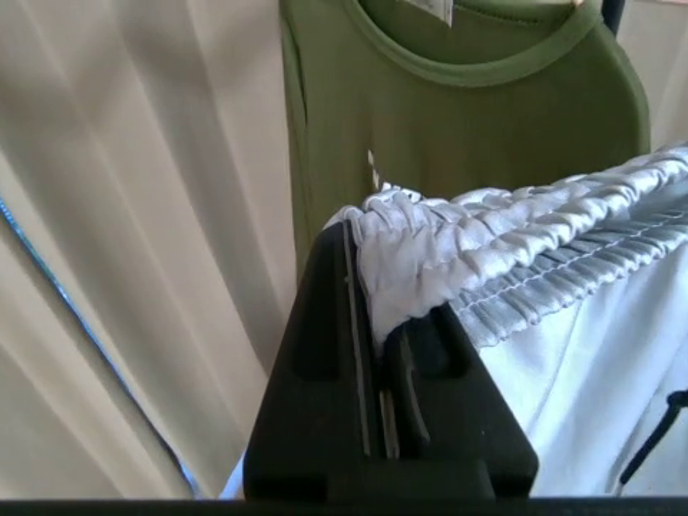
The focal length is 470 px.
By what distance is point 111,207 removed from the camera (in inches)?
19.34

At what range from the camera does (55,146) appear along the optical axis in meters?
0.433

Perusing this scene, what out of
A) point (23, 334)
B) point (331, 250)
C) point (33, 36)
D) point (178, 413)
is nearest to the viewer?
point (331, 250)

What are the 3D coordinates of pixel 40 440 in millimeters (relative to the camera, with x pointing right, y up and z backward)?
(-418, -252, -626)

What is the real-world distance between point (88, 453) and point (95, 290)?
305 millimetres

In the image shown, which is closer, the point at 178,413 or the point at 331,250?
the point at 331,250

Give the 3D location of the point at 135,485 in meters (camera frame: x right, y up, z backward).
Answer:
(-0.355, -0.387, -0.780)

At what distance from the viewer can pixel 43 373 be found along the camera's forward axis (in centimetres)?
56.5

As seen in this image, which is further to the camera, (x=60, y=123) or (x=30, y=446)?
(x=30, y=446)

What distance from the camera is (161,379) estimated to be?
0.670 m

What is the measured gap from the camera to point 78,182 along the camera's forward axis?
46.1cm

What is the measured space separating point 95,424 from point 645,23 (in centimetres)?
99.2

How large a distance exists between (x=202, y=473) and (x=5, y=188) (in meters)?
0.615

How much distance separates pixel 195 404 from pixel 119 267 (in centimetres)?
30.1

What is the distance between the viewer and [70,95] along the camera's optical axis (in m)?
0.415

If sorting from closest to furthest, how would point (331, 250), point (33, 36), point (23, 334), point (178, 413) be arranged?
point (331, 250), point (33, 36), point (23, 334), point (178, 413)

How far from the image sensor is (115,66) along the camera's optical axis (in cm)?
41.8

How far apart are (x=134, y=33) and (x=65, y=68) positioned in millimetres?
67

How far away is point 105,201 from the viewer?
48.5cm

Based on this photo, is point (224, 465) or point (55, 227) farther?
point (224, 465)

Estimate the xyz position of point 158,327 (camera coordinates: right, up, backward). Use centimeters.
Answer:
(-24.7, -9.2, -61.5)

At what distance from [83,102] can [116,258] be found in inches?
7.11

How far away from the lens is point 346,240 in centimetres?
11.2
